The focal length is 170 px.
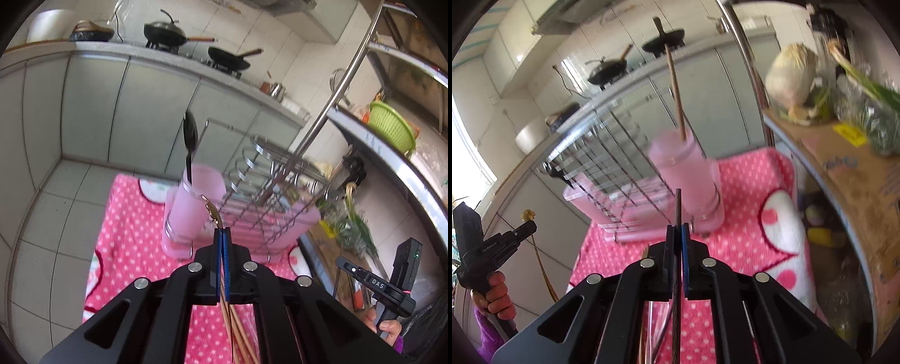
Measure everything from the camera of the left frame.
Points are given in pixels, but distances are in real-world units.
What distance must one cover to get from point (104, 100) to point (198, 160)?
0.699m

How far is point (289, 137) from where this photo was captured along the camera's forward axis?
1.133 m

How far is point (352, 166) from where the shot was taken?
2.017 feet

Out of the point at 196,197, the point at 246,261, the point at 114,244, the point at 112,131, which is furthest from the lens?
the point at 112,131

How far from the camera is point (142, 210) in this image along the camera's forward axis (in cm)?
32.8

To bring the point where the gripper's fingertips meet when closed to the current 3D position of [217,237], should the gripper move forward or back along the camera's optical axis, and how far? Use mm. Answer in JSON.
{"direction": "back", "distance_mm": 21}

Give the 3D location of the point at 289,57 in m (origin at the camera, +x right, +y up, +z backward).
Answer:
(0.627, 1.237, -1.164)

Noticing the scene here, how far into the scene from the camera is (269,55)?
114.5cm

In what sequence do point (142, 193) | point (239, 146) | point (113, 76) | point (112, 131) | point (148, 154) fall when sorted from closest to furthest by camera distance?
point (142, 193)
point (113, 76)
point (112, 131)
point (148, 154)
point (239, 146)

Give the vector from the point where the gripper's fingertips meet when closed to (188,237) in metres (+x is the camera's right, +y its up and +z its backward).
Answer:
(-0.056, -0.043, -0.144)

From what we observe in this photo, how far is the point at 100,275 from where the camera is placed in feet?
0.631

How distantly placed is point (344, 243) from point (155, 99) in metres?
1.081

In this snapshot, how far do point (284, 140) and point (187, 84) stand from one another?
75.0cm

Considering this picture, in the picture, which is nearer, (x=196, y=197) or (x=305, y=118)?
(x=196, y=197)

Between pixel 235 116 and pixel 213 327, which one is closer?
pixel 213 327

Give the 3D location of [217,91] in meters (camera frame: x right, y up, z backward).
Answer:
(-0.030, 0.526, -0.824)

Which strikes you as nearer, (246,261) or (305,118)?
(246,261)

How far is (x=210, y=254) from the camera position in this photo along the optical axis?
0.310 ft

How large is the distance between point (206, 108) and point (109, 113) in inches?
21.67

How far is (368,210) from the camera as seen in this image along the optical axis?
0.622m

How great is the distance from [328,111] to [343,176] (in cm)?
31.4

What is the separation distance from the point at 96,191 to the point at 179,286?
40.65 inches

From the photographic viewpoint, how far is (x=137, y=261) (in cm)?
25.3

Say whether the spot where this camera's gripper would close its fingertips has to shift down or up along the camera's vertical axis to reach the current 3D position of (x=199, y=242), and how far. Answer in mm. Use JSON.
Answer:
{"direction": "down", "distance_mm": 60}

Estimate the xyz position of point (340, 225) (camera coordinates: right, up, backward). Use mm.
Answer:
(456, -137, -547)

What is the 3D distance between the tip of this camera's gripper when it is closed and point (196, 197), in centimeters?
8.9

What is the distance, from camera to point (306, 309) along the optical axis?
49 millimetres
